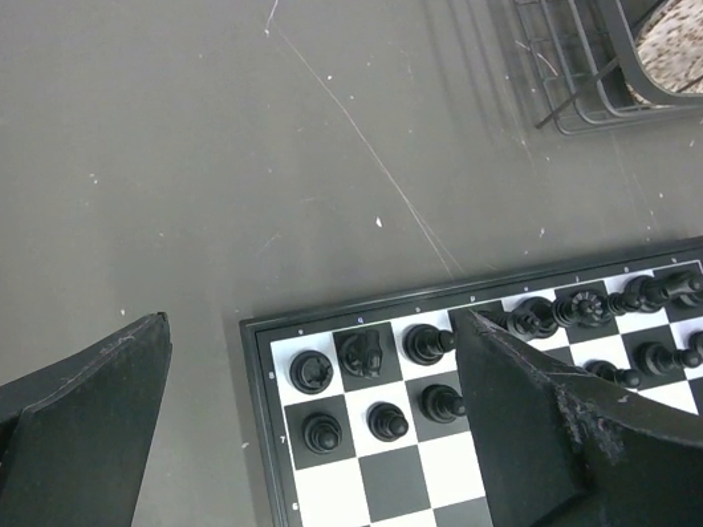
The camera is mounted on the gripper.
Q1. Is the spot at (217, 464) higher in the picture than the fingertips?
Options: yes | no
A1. no

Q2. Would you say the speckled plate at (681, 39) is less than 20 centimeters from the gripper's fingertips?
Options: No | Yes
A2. No

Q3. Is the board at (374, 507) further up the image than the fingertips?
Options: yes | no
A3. no

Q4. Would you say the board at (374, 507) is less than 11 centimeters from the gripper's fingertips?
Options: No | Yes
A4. No

